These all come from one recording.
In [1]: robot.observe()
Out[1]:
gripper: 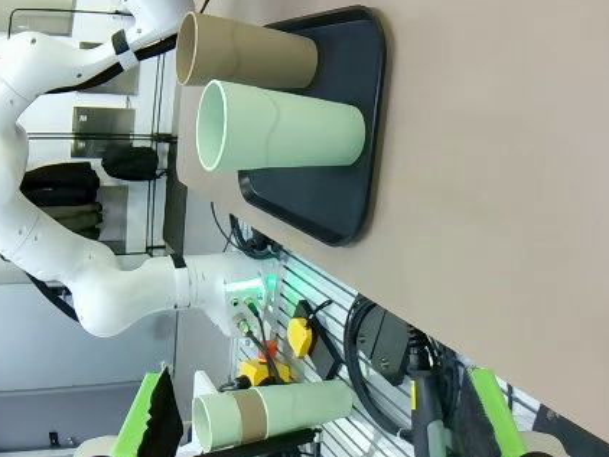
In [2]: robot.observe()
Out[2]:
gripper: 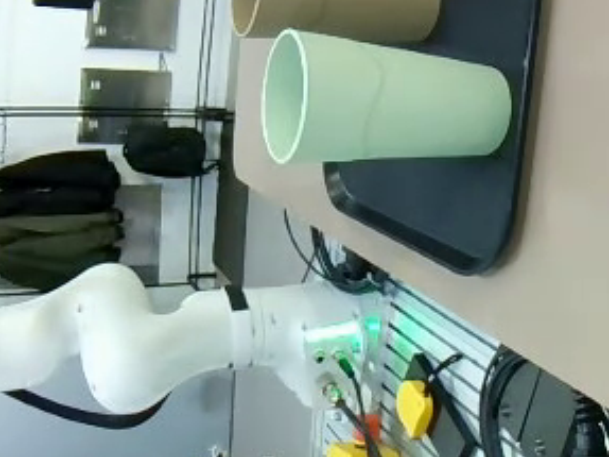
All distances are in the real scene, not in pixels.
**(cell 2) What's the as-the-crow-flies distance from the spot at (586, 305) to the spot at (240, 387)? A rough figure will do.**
4.2 m

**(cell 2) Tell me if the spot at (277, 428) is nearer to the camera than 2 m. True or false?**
False

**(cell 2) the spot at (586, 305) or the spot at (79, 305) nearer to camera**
The spot at (586, 305)

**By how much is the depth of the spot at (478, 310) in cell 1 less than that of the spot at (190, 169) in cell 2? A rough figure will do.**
4.0 m

